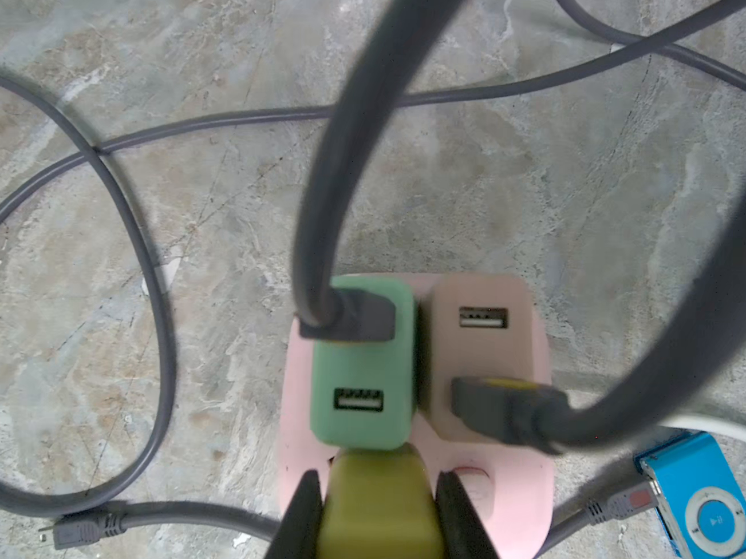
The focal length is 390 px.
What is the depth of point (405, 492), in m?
0.080
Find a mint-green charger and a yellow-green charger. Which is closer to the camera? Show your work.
Mint-green charger: at (382, 376), depth: about 9.1 cm
Yellow-green charger: at (378, 537), depth: about 6.9 cm
Depths: 6.9 < 9.1
Closer: yellow-green charger
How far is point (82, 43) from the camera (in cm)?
20.3
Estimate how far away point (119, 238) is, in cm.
18.4
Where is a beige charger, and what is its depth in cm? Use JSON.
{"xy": [477, 352], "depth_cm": 9.8}
